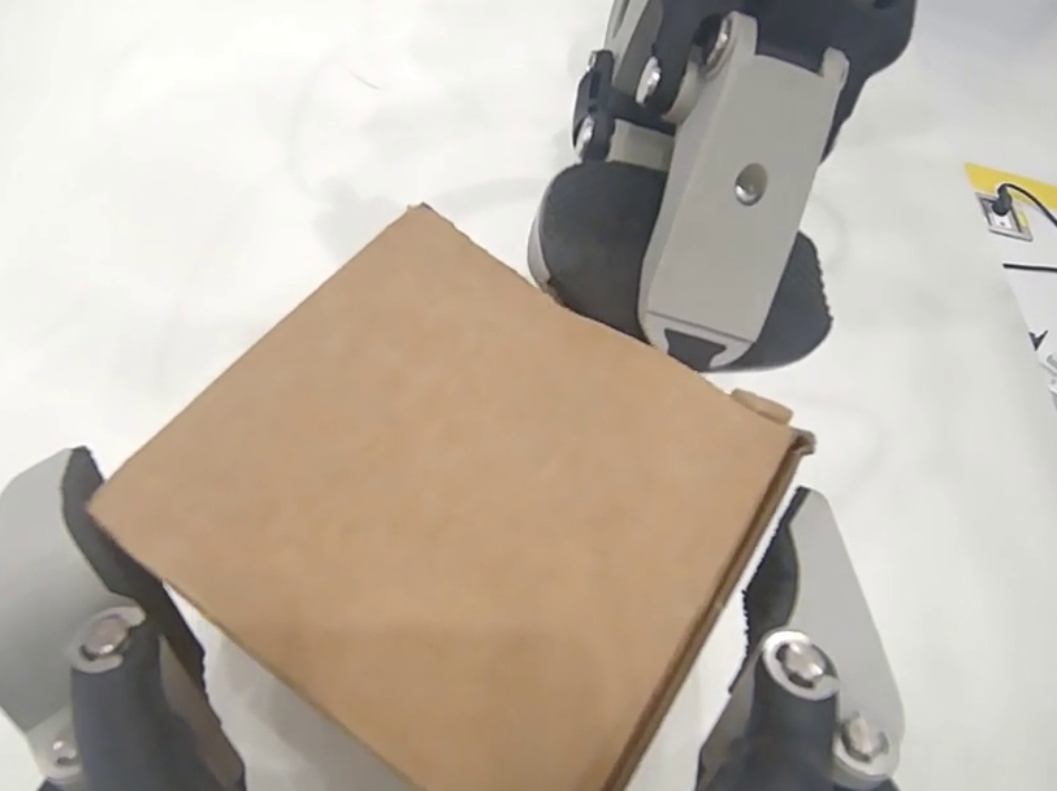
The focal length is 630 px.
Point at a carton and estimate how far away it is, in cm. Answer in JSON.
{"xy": [455, 576], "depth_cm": 8.7}
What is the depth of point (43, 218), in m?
0.221
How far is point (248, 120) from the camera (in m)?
0.260
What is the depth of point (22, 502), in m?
0.088
